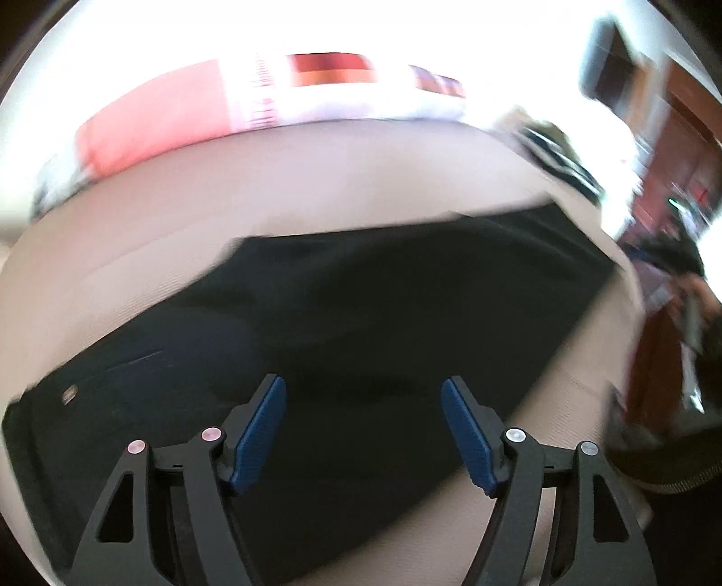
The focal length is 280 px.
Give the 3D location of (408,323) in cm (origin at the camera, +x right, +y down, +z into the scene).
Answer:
(3.6, 1.5, 20.9)

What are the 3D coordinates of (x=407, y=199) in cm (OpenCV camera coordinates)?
(5.7, -12.8, 31.9)

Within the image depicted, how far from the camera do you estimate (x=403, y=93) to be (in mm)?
434

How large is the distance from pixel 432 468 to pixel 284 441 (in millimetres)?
93

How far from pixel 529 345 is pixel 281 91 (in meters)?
0.492

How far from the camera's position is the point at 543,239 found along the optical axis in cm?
32.4

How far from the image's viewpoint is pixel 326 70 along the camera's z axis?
0.347 metres

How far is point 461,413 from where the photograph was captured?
0.088m

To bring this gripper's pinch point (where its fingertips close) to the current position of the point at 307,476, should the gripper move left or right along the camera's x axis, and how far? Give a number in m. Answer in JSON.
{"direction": "left", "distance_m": 0.030}

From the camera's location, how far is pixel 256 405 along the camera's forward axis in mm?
88

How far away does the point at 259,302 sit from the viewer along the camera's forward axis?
0.643 feet

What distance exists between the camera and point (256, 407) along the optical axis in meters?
0.087

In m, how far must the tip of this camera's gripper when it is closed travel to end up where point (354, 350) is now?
0.059

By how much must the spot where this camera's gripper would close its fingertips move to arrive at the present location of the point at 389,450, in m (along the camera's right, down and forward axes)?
(0.017, 0.055, 0.021)

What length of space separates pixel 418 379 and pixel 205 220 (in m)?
0.259

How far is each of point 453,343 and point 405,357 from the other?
4.3cm

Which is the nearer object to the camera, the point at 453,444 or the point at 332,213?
the point at 453,444

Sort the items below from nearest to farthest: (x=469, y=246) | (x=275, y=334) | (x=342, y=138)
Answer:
(x=275, y=334)
(x=469, y=246)
(x=342, y=138)

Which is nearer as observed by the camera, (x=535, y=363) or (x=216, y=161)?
(x=535, y=363)

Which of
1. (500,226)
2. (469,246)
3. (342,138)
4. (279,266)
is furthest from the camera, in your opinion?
(342,138)

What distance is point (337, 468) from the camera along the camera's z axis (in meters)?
0.139

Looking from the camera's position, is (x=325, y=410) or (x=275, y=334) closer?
(x=325, y=410)

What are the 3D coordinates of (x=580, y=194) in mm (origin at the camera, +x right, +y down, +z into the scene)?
(679, -340, 605)

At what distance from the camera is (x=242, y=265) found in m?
0.203

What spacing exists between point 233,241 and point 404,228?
17.0 cm

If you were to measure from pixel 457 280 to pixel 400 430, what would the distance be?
147 mm

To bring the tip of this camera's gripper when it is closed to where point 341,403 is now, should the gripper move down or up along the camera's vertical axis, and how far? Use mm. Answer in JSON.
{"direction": "down", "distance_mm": 27}
